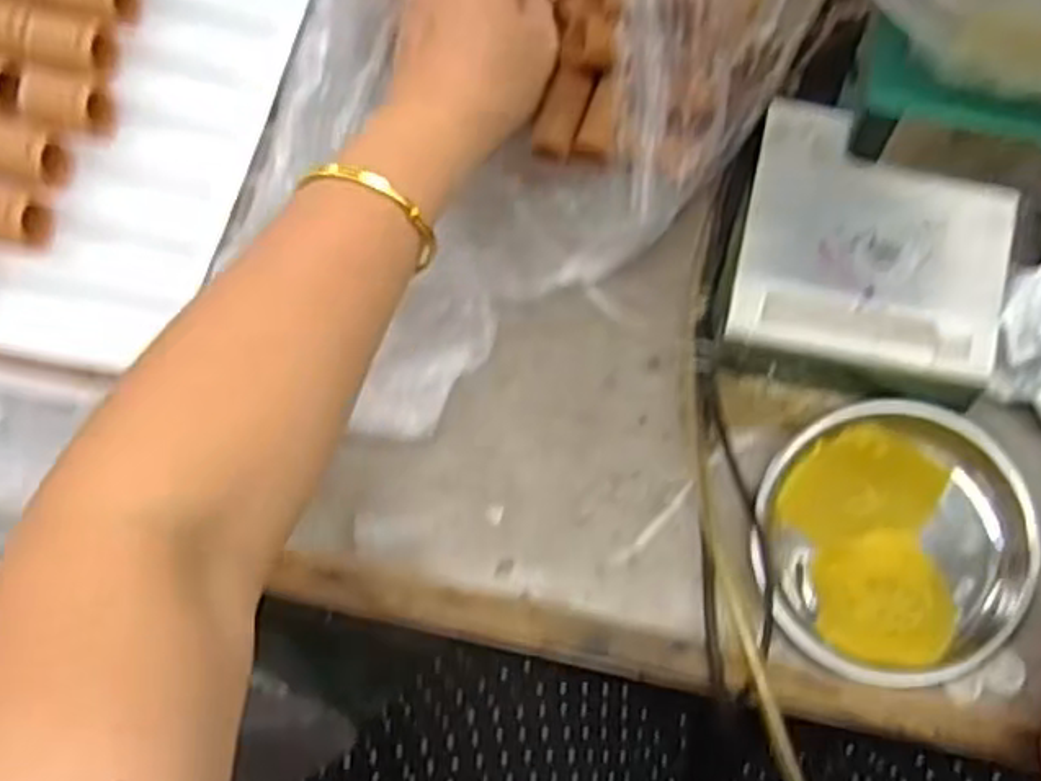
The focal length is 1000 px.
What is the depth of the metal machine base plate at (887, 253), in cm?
48.7
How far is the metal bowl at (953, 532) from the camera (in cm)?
47.6
